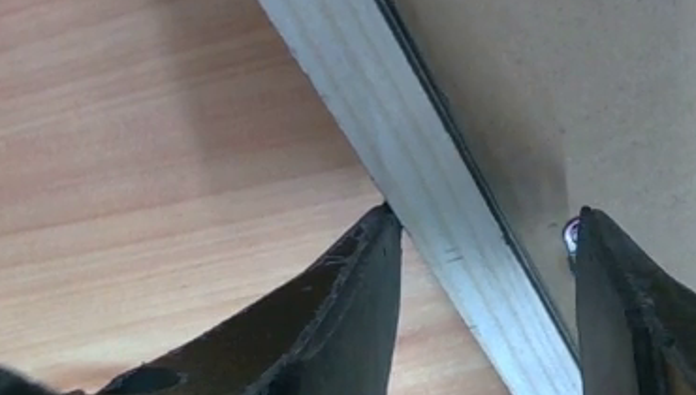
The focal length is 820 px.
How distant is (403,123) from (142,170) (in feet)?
0.173

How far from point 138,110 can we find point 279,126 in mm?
24

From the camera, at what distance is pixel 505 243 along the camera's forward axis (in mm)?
149

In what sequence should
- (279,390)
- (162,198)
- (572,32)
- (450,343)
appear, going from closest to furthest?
1. (279,390)
2. (572,32)
3. (162,198)
4. (450,343)

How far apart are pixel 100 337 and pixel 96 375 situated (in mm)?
11

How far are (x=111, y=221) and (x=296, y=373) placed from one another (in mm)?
94

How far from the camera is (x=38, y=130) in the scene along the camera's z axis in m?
0.152

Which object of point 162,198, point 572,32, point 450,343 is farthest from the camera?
point 450,343

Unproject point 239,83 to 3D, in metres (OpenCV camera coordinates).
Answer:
(-0.018, -0.020, 0.148)

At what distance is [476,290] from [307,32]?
0.196 feet

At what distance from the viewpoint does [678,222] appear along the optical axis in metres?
0.160

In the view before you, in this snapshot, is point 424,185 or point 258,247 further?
point 258,247

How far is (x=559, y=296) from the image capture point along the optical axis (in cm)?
17.0

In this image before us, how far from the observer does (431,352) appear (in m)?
0.191

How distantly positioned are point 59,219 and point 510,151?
0.085 m

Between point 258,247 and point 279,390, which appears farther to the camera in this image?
point 258,247

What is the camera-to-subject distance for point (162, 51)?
0.144 m

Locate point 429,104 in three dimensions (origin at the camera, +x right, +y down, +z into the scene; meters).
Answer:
(0.014, -0.015, 0.132)

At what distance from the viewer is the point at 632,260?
11.1 centimetres

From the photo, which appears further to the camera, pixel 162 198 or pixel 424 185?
pixel 162 198

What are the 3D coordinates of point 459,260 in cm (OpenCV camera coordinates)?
(2.1, 1.1, 15.0)

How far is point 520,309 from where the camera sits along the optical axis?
0.158 metres

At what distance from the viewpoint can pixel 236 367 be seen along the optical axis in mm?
82
